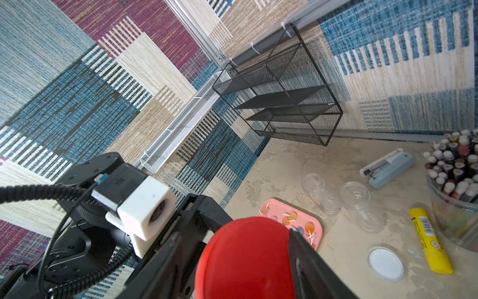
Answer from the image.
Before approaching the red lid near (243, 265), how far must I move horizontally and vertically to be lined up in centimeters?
Before approaching the red lid near (243, 265), the arm must first move 0.3 cm to the right and 0.2 cm down.
